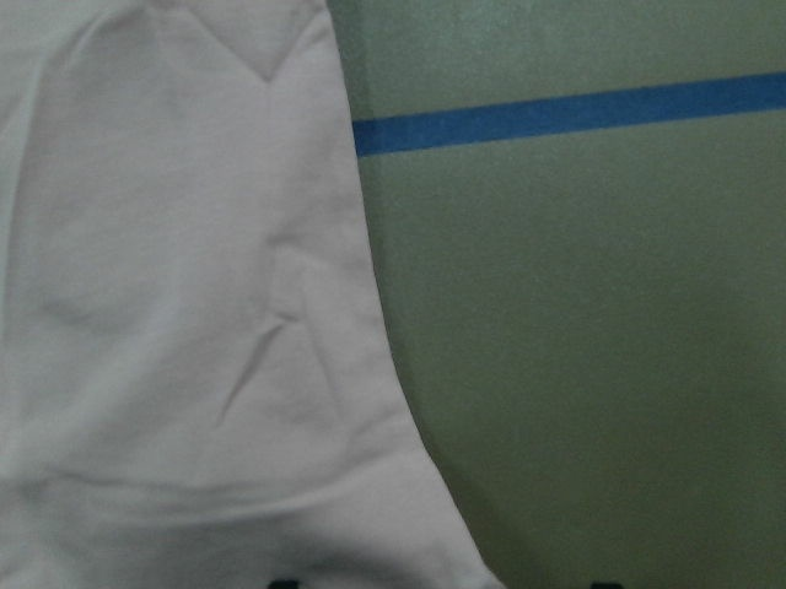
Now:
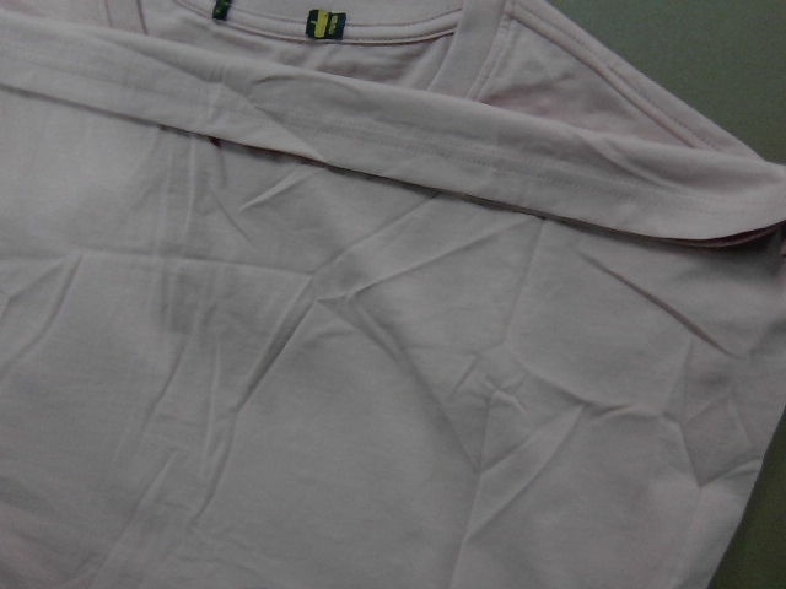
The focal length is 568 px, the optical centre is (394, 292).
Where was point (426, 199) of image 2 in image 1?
out of view
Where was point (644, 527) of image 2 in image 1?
out of view
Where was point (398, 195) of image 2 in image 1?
out of view
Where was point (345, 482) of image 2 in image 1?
out of view
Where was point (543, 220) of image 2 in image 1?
out of view
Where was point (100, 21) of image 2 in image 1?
out of view
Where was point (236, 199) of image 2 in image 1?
out of view
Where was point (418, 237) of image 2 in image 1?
out of view
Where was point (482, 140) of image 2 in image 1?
out of view
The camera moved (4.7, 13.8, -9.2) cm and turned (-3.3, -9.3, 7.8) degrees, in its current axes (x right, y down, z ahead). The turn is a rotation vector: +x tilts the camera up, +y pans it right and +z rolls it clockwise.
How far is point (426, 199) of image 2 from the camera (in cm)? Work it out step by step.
Same point in image 1: out of view, so can't triangulate
Estimated depth ≈ 24.3 cm
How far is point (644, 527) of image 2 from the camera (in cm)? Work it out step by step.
Same point in image 1: out of view, so can't triangulate
Estimated depth ≈ 23.1 cm
